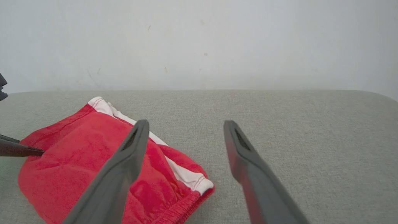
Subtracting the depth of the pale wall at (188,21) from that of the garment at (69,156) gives -0.23 meters.
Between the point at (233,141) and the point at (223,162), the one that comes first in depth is the point at (233,141).
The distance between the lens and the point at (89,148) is 0.27 meters.
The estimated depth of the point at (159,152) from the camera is 0.24 meters.
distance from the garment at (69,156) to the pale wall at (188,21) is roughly 0.41 meters
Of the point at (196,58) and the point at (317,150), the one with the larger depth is the point at (196,58).
